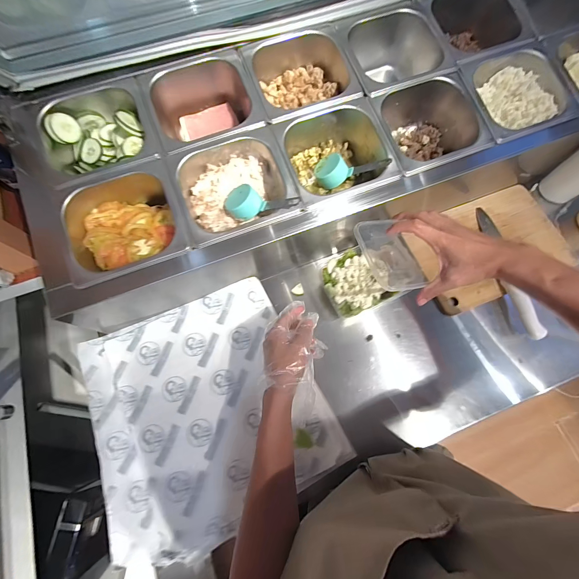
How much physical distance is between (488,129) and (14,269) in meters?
0.846

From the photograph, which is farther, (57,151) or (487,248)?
(57,151)

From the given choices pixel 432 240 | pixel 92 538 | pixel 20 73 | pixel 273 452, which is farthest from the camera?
pixel 92 538

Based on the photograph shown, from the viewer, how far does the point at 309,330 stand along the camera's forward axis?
1.389 feet

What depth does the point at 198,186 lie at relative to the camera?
1.575 feet

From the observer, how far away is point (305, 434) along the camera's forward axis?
1.539 feet

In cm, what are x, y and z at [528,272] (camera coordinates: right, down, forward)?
(28.6, -2.0, 34.0)

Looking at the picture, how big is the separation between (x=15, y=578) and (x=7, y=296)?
45.5 centimetres

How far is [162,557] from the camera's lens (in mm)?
418

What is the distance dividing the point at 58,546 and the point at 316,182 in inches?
31.24

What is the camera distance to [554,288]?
1.073 feet

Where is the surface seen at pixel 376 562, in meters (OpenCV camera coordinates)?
(0.061, 0.190, 0.198)

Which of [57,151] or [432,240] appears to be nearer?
[432,240]

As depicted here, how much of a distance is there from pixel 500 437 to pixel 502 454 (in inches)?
2.67

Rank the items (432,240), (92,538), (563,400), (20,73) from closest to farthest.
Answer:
(432,240) → (20,73) → (92,538) → (563,400)

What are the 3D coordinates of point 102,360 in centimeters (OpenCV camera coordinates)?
(-33.1, 12.6, 50.2)

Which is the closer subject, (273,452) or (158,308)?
(273,452)

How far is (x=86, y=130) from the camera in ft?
1.654

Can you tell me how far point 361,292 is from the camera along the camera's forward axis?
49.1cm

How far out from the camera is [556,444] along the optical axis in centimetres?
123.3

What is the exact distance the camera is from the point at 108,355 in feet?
1.659

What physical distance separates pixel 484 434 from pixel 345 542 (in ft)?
4.499

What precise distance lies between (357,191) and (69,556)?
0.797 m
